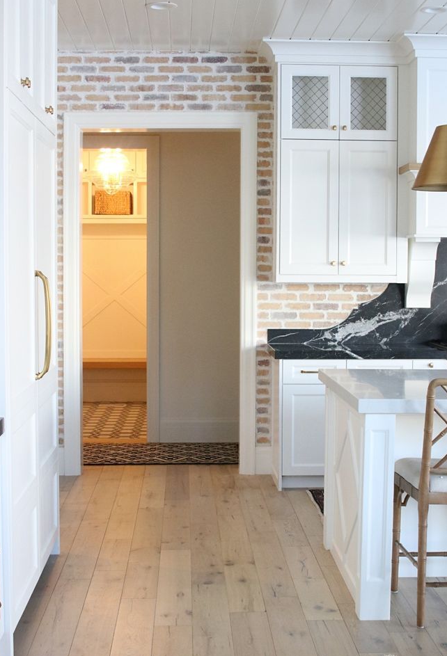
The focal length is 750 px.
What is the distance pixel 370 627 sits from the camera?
2.86 m

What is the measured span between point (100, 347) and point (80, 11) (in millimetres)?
4866

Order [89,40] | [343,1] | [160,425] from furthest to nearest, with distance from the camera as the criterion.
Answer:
[160,425], [89,40], [343,1]

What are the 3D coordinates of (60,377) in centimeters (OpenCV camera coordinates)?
(-112, 34, 516)

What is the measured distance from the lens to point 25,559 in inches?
113

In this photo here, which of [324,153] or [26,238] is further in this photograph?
[324,153]

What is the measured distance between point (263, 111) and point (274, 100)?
0.61 feet

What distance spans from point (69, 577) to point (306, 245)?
2.50 metres

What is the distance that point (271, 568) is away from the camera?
3478 millimetres

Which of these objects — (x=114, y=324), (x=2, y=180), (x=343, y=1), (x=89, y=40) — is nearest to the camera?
(x=2, y=180)

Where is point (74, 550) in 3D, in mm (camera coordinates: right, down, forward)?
(-732, 1097, 3698)

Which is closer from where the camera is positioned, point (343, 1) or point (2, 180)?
point (2, 180)

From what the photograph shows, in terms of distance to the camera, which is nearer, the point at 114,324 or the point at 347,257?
the point at 347,257

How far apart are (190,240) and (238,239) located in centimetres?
40

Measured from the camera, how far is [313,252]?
15.7 feet

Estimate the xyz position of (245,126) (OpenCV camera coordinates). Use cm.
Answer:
(15, -136, 506)

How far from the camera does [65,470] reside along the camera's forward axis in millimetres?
5154

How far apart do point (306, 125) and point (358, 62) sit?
1.68ft

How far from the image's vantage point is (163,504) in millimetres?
4470

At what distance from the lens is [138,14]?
14.0 feet

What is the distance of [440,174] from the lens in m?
2.87

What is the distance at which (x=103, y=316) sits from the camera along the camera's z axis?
8.57m

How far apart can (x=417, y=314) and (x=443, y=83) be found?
1518 millimetres
